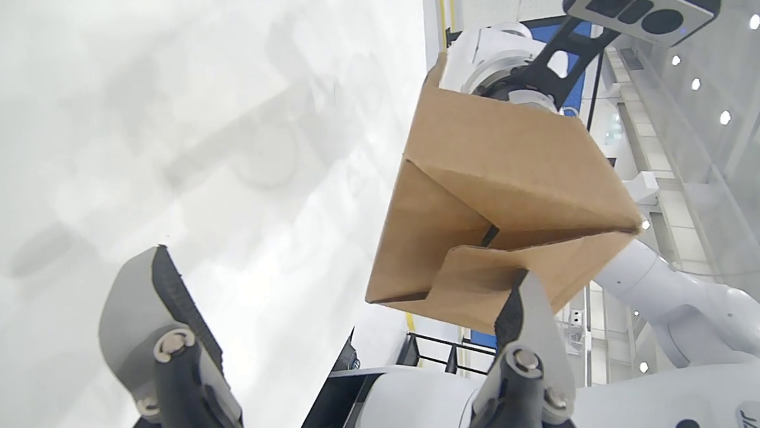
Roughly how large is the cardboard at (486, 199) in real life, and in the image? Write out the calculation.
True size ≈ 8.0 cm
Opposite edges: (398, 175), (630, 240)
Apparent size = sqrt((630 - 398)^2 + (240 - 175)^2) = 241 px
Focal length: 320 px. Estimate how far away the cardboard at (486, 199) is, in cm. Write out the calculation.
Distance = focal length * true size / apparent size = 320 * 8.0 / 241 = 10.6 cm
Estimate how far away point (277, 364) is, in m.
0.322
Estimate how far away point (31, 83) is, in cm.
12.8
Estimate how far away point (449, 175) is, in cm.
10.3
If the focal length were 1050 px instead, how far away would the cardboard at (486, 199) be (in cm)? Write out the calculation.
Distance = focal length * true size / apparent size = 1050 * 8.0 / 241 = 34.9 cm
